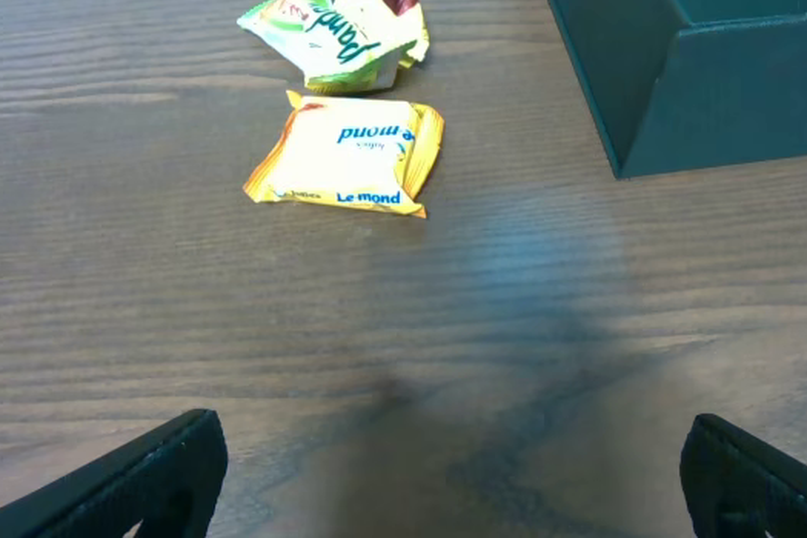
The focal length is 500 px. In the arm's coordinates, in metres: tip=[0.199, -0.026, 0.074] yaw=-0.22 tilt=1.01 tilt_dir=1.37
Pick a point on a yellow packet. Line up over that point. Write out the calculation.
Yellow packet: pixel (351, 156)
Going straight down, the gripper lands at: (454, 493)
Error right in the picture ≈ -0.045 m
Error up in the picture ≈ 0.130 m
Picture right, in the arm's axes = (cos(yaw), sin(yaw)) = (cos(-0.22), sin(-0.22)) = (0.976, -0.218)
Picture up, in the arm's axes = (-sin(yaw), cos(yaw)) = (0.218, 0.976)
Move = error right × picture right + error up × picture up = -0.045 × (0.976, -0.218) + 0.130 × (0.218, 0.976) = (-0.016, 0.137) m
New position = tip + move = (0.199, -0.026) + (-0.016, 0.137) = (0.183, 0.111) m
Distance to move = √((-0.016)² + 0.137²) = 0.138 m
Lined up already (within 0.02 m)? 0.138 ≥ 0.02, so no
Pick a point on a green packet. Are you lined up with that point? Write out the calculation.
Green packet: pixel (345, 48)
Going straight down, the gripper lands at: (454, 493)
Error right in the picture ≈ -0.051 m
Error up in the picture ≈ 0.188 m
Picture right, in the arm's axes = (cos(yaw), sin(yaw)) = (cos(-0.22), sin(-0.22)) = (0.976, -0.218)
Picture up, in the arm's axes = (-sin(yaw), cos(yaw)) = (0.218, 0.976)
Move = error right × picture right + error up × picture up = -0.051 × (0.976, -0.218) + 0.188 × (0.218, 0.976) = (-0.009, 0.195) m
New position = tip + move = (0.199, -0.026) + (-0.009, 0.195) = (0.190, 0.169) m
Distance to move = √((-0.009)² + 0.195²) = 0.195 m
Lined up (within 0.02 m)? 0.195 ≥ 0.02, so no
